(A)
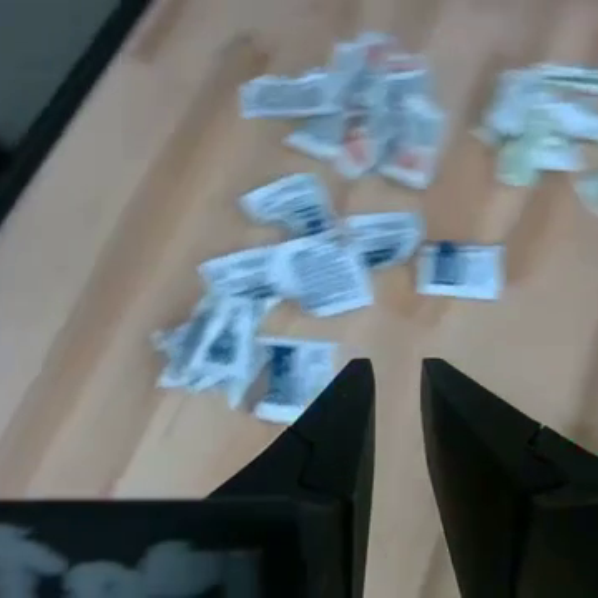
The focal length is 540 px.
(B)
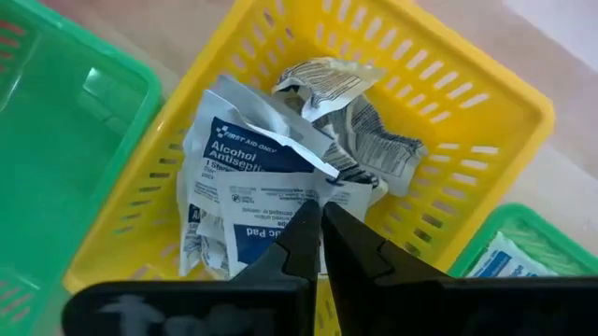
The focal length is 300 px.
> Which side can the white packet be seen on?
right
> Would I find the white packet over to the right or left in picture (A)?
right
